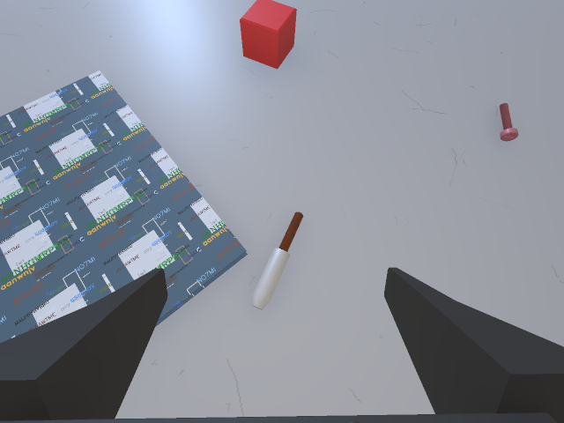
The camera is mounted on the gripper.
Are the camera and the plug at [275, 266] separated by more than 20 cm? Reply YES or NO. NO
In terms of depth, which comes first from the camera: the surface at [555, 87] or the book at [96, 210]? The book at [96, 210]
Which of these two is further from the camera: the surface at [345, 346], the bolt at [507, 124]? The bolt at [507, 124]
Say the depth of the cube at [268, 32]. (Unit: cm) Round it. Approximately 23 cm
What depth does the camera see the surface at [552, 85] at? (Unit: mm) Approximately 258 mm
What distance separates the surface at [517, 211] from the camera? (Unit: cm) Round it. Approximately 20 cm
